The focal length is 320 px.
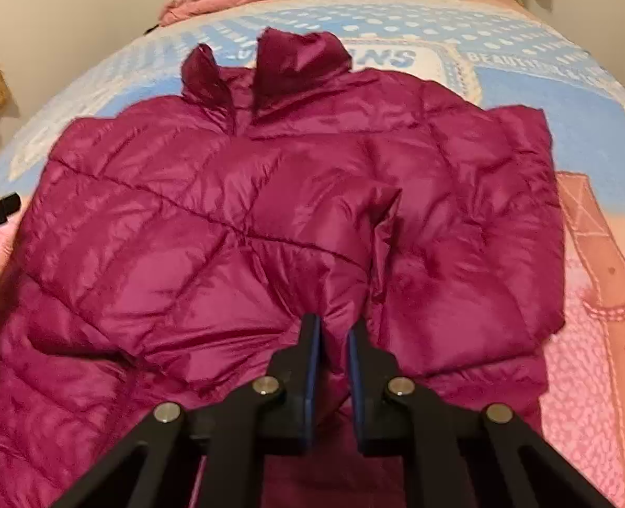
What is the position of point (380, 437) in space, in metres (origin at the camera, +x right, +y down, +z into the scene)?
(0.014, 0.041, 0.062)

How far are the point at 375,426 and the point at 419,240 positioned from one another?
112 mm

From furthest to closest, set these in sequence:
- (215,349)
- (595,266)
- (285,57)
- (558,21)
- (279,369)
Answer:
(558,21), (285,57), (595,266), (215,349), (279,369)

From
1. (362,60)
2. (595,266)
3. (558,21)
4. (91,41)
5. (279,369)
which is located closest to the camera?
(279,369)

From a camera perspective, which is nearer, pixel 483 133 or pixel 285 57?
pixel 483 133

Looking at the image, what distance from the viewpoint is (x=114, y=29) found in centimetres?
149.9

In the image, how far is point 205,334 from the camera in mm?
124

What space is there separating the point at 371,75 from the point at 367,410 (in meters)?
0.284

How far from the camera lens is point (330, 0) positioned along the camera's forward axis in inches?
29.17

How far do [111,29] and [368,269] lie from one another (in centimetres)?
249.1

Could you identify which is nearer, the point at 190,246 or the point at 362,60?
the point at 190,246

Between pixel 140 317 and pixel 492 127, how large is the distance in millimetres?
232

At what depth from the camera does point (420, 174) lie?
0.173 metres

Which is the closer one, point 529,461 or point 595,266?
point 529,461

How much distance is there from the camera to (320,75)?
26.3cm

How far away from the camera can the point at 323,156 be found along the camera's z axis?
0.199 metres

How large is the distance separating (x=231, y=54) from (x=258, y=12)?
1.538 feet

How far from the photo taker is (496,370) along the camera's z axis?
111 millimetres

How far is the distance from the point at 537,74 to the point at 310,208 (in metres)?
0.449

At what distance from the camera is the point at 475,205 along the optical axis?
0.156 metres

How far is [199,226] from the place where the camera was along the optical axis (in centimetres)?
15.4

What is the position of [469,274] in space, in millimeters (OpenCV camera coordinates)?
(72, 10, 135)

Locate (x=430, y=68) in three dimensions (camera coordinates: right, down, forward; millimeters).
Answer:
(148, -235, 338)
